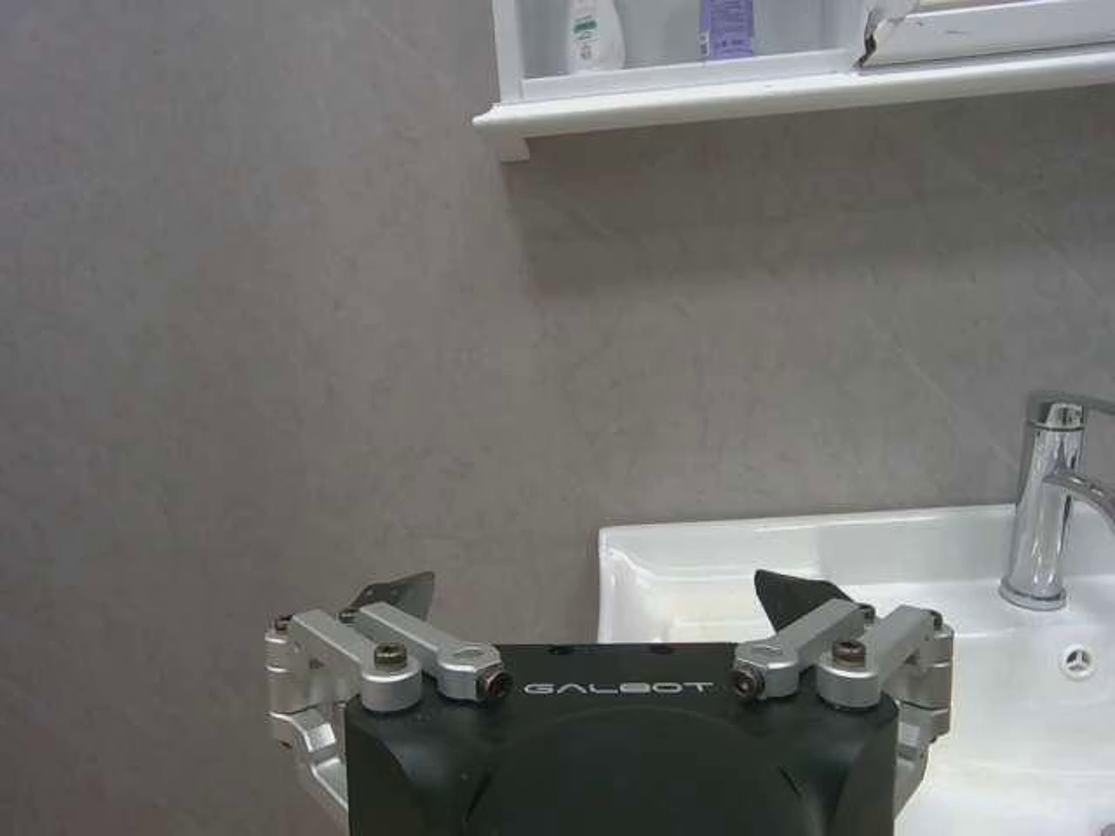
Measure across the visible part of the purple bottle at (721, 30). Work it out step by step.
Real size ~ 4.1 cm
Opposite edges: (701, 30), (753, 30)
Size in pixels = 753 - 701 = 52 px
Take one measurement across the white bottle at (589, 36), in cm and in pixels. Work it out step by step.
Real size ~ 4.4 cm
Opposite edges: (567, 36), (622, 36)
Size in pixels = 622 - 567 = 55 px
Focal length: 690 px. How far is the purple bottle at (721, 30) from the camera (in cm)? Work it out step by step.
Depth = focal length * real size / size in pixels = 690 * 4.1 / 52 = 54.4 cm
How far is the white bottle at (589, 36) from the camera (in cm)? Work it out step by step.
Depth = focal length * real size / size in pixels = 690 * 4.4 / 55 = 55.2 cm
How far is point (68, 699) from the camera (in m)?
0.788
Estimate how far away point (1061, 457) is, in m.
0.575
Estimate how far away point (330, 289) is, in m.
0.677
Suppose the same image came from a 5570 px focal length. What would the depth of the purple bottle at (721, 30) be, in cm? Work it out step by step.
Depth = focal length * real size / size in pixels = 5570 * 4.1 / 52 = 439.2 cm
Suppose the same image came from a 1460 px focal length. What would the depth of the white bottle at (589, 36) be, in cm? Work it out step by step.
Depth = focal length * real size / size in pixels = 1460 * 4.4 / 55 = 116.8 cm
